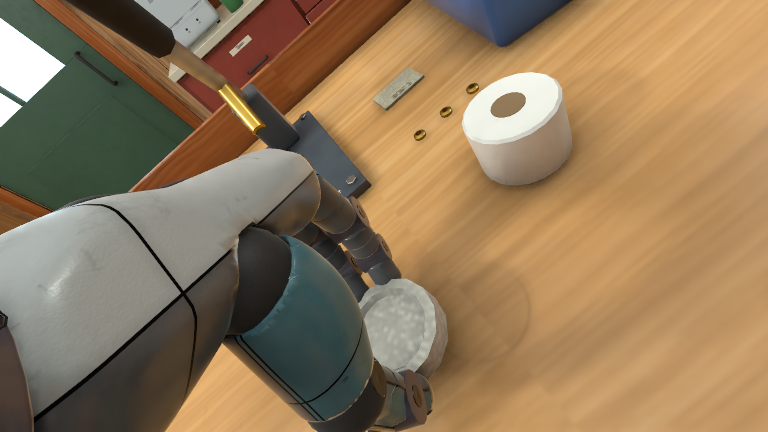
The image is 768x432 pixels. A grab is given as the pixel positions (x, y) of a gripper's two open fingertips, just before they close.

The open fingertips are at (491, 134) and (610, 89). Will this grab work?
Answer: No

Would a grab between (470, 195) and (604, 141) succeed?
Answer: No

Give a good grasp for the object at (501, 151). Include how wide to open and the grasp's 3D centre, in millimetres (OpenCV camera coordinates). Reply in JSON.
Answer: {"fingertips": [[462, 158], [583, 111]], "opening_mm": 89, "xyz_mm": [101, -60, 261]}

